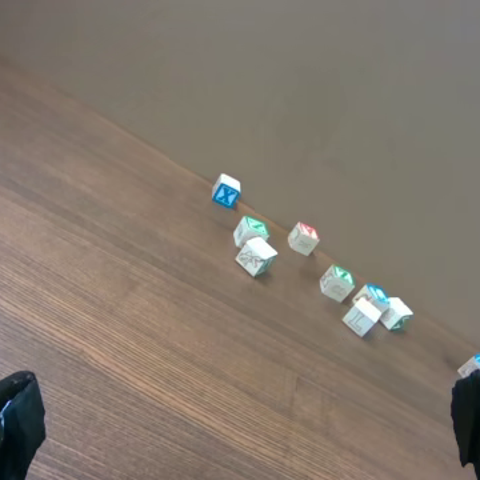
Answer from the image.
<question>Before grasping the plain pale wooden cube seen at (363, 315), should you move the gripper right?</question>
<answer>Yes</answer>
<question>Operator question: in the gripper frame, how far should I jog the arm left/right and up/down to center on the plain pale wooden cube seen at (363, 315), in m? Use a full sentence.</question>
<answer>The in-plane displacement from the gripper axis to the plain pale wooden cube seen at (363, 315) amounts to 0.124 m to the right and 0.227 m down.</answer>
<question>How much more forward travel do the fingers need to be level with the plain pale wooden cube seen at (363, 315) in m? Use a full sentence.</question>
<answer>Along where the gripper points, the separation between its tips and the plain pale wooden cube seen at (363, 315) is 0.343 m.</answer>
